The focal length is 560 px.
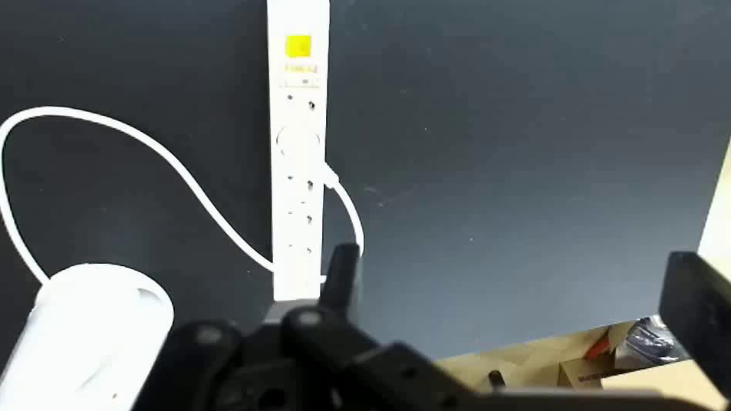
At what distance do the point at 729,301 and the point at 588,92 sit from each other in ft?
1.644

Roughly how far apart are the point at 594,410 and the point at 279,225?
508mm

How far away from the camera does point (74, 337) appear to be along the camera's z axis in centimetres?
53.1

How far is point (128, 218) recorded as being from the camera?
23.21 inches

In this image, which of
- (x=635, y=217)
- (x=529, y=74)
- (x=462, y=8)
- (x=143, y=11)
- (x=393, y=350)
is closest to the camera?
(x=393, y=350)

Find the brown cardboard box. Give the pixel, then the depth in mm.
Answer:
(574, 369), 1966 mm

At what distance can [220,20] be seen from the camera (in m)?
0.493

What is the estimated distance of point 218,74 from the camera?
519mm

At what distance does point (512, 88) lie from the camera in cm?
56.4

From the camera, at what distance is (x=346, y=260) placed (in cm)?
14.7

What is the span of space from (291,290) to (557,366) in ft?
5.430

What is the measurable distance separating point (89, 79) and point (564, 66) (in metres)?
0.444

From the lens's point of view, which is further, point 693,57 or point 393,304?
point 393,304

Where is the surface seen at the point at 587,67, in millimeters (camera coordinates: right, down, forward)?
(228, -142, 563)

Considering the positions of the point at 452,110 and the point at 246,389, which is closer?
the point at 246,389

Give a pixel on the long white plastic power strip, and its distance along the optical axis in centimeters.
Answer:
(298, 11), 46.9 centimeters

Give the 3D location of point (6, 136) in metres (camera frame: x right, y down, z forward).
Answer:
(-0.317, -0.061, 0.527)

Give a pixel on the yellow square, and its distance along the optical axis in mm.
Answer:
[298,46], 480 mm

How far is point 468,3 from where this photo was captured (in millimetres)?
512

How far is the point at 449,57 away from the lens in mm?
538
